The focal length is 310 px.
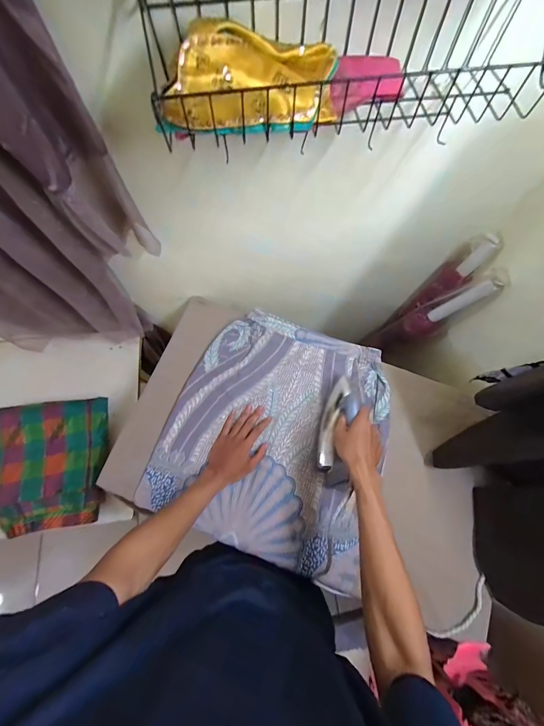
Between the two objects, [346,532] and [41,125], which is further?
[346,532]

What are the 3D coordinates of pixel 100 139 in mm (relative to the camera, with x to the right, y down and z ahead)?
(-220, -285, 394)

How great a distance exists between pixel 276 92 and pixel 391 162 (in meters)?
0.281

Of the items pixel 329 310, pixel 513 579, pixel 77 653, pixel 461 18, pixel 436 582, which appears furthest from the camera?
pixel 329 310

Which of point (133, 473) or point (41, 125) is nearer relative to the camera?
point (41, 125)

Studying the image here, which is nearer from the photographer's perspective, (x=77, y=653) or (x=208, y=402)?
(x=77, y=653)

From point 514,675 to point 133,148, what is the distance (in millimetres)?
1251

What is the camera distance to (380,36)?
349 mm

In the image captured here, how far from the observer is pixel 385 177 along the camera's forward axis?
526mm

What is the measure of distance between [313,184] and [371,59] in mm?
187

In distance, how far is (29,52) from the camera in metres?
0.311

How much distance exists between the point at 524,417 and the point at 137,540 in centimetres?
56.5

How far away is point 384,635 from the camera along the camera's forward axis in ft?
1.174

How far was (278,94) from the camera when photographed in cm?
29.9

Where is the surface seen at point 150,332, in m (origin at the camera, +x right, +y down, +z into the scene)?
(-0.334, -0.082, 0.845)

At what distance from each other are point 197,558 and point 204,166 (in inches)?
28.19

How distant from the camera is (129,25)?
0.314m

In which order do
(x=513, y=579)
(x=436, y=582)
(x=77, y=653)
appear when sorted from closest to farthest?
(x=77, y=653) → (x=513, y=579) → (x=436, y=582)

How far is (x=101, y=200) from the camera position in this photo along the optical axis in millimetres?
470

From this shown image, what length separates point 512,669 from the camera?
2.261 ft

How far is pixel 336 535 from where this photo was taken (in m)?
0.593

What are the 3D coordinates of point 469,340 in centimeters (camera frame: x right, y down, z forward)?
(53.0, -6.0, 82.8)

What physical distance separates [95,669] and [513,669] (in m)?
0.915
